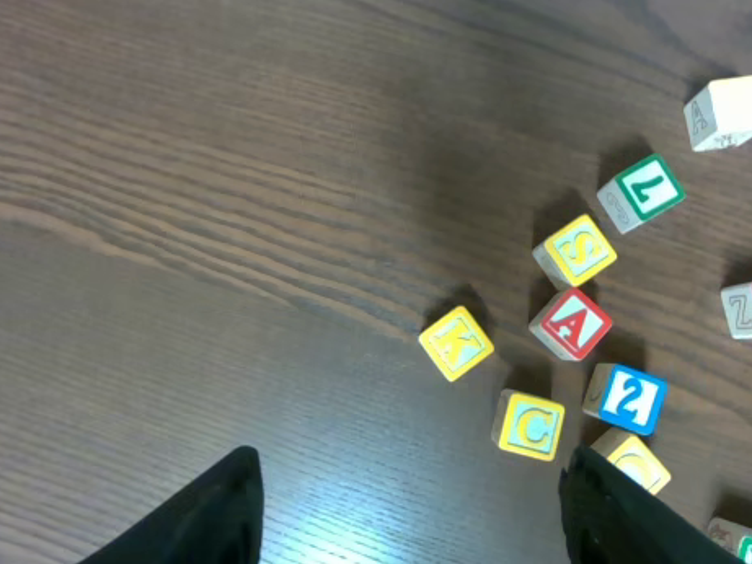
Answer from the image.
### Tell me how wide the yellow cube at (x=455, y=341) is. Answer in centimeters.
3.0

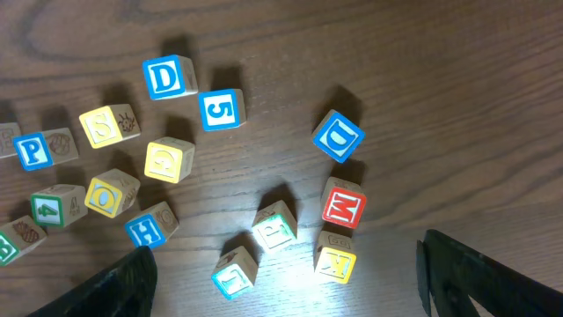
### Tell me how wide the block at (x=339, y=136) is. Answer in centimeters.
3.3

